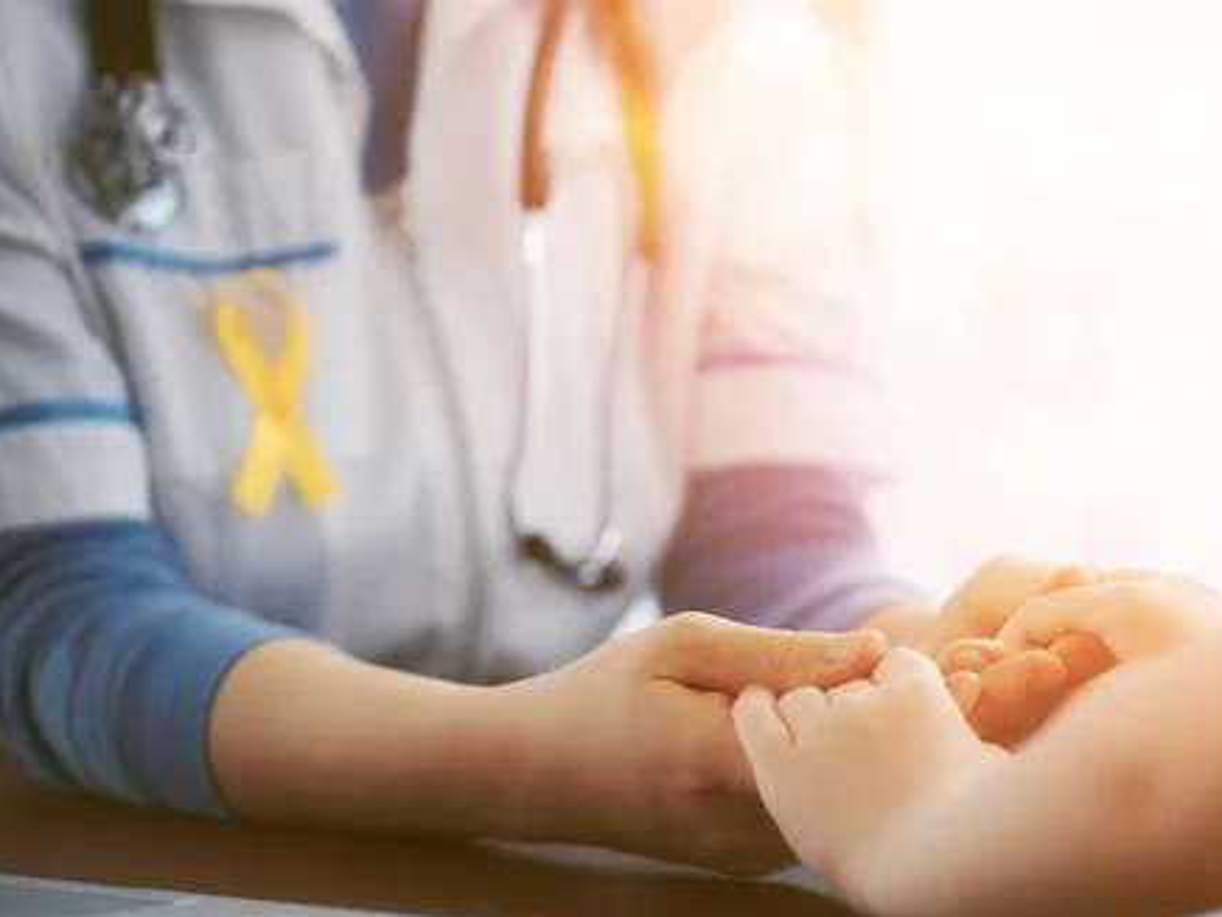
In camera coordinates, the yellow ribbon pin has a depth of 41 inches.
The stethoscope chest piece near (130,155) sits 40 inches from the camera.
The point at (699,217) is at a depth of 44 inches.
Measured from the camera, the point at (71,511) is 38 inches away.
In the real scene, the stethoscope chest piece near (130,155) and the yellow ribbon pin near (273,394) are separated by 4 inches, point to point.
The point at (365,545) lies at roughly 41 inches from the camera.
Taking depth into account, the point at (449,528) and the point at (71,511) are 6 inches apart.
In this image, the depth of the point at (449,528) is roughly 42 inches.
